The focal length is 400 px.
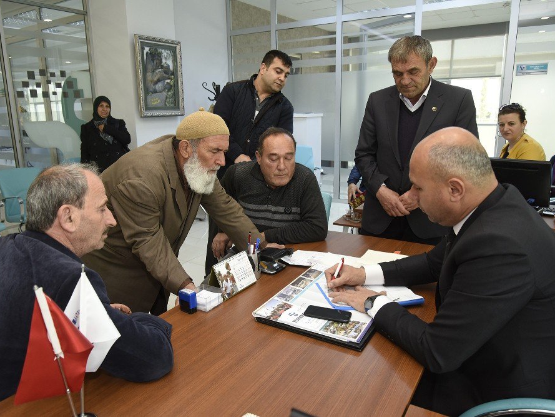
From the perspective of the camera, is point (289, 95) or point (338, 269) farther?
point (289, 95)

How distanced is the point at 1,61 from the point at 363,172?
4.74m

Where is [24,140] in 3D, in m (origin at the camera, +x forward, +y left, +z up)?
(5.09, 3.26, 0.88)

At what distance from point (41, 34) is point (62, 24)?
36 centimetres

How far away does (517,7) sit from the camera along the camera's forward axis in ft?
17.3

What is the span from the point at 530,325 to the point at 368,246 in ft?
3.80

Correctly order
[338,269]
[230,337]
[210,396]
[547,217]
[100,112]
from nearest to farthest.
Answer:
1. [210,396]
2. [230,337]
3. [338,269]
4. [547,217]
5. [100,112]

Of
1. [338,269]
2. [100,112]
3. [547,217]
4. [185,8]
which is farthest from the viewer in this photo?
[185,8]

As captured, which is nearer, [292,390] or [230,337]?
[292,390]

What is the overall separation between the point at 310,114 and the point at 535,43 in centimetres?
318

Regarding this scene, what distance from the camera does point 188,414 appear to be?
99cm

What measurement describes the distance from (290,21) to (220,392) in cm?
732

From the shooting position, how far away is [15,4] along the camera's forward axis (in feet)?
15.9

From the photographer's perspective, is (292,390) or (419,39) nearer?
(292,390)

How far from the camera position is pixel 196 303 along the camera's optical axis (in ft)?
4.97

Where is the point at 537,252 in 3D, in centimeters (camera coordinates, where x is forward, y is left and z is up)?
(114, -72, -12)

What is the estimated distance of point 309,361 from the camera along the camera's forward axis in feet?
3.96

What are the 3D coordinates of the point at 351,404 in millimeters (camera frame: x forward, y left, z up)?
(1031, -189, -498)

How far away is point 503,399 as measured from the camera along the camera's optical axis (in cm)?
108

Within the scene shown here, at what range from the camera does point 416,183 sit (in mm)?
1342

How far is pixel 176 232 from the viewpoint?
2130 millimetres

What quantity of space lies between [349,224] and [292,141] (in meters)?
0.95

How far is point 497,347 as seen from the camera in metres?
1.20
